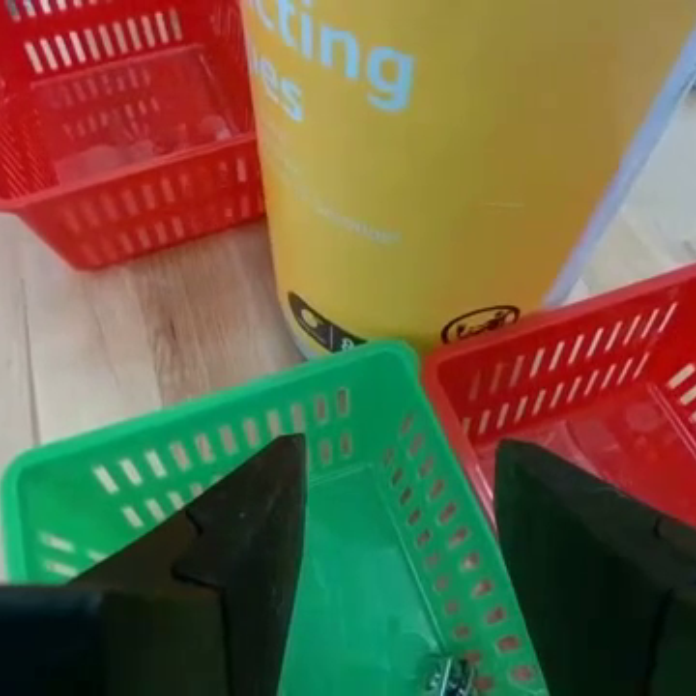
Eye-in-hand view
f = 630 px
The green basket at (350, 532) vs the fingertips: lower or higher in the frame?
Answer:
lower
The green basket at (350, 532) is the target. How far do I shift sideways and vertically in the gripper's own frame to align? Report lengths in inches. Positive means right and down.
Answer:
-0.3, 2.9
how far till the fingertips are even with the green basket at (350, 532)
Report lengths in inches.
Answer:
3.0
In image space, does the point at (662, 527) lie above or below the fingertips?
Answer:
below
